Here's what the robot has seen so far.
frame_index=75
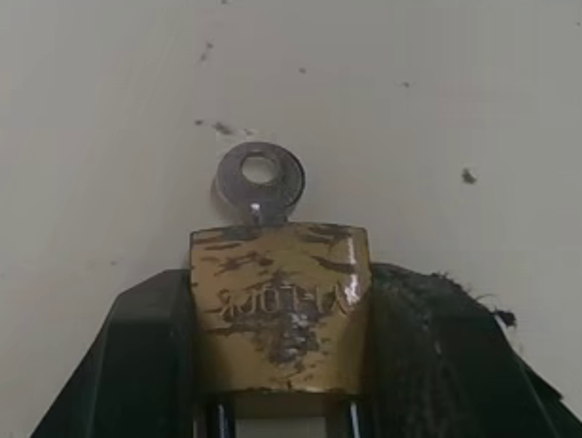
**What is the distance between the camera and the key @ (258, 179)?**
112 mm

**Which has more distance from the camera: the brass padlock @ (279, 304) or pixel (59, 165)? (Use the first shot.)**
Pixel (59, 165)

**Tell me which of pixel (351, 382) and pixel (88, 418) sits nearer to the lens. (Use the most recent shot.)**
Pixel (88, 418)

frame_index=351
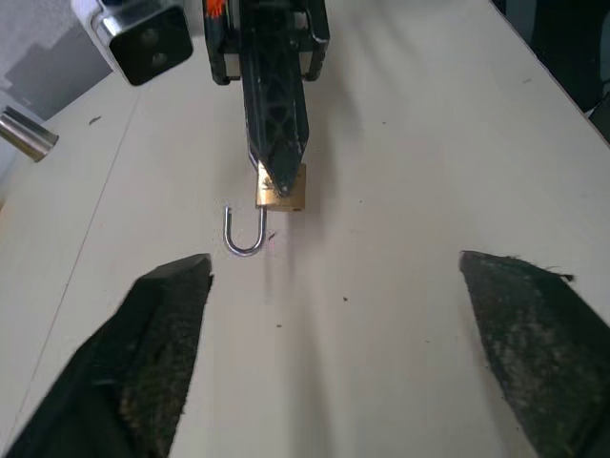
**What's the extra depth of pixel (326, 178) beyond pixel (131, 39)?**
48 mm

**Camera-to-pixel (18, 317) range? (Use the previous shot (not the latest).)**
101 mm

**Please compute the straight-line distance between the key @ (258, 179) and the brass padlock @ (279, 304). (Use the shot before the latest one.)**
26 mm

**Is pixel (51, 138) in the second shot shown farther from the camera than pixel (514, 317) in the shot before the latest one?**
Yes

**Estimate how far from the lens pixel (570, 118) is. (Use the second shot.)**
157 mm

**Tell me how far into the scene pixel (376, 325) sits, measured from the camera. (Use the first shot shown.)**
92 mm

